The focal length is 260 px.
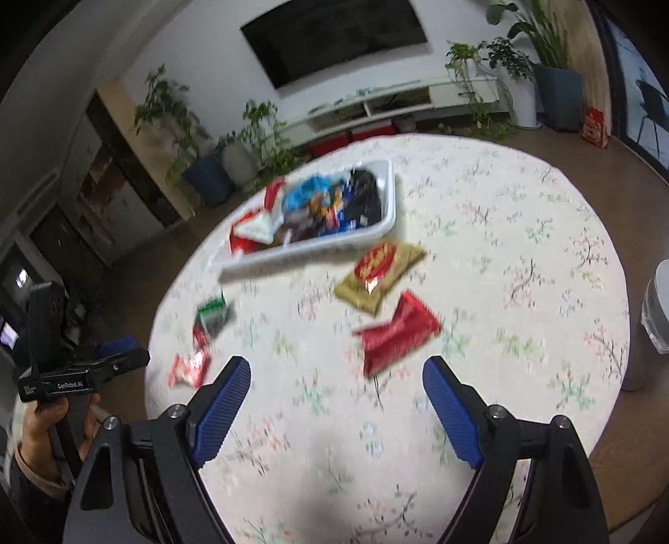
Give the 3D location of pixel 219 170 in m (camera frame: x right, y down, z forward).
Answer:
(-1.123, -1.155, 2.090)

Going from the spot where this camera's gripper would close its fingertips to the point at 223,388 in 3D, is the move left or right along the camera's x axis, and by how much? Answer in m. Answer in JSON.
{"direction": "left", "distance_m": 0.046}

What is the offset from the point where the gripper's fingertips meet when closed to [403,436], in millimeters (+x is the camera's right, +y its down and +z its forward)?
(43, 59, 14)

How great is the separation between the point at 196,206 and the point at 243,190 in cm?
85.3

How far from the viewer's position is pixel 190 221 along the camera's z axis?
249.0cm

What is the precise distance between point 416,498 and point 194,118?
9.281 ft

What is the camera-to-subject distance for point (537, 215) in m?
0.207

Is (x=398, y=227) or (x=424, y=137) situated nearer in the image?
(x=398, y=227)

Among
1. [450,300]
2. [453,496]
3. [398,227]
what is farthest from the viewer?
[398,227]

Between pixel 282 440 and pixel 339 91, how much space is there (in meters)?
2.343

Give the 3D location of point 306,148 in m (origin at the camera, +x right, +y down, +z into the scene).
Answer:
(-0.256, -1.220, 1.947)

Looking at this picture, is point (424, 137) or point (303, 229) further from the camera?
point (424, 137)

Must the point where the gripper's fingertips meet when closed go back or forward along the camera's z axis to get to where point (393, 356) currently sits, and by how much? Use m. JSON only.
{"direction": "forward", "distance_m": 0.052}

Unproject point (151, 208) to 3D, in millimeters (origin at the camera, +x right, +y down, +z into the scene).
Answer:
(-2401, -1074, 2565)

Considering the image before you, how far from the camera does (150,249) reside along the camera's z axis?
8.881 ft

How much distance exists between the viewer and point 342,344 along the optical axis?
0.210 metres

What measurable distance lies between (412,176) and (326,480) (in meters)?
0.380

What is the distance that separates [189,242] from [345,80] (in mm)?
1998

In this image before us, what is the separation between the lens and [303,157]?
1987 mm

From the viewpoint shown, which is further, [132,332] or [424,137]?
[132,332]

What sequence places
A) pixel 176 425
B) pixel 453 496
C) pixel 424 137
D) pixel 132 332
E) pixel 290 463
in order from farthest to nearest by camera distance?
pixel 132 332 > pixel 424 137 > pixel 290 463 > pixel 453 496 > pixel 176 425

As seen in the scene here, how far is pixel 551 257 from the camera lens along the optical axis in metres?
0.173

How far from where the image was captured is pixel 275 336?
0.244m

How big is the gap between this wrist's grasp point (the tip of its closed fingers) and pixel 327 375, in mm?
74

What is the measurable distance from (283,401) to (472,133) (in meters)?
1.943

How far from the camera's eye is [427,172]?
1.096 ft

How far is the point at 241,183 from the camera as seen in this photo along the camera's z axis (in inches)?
85.71
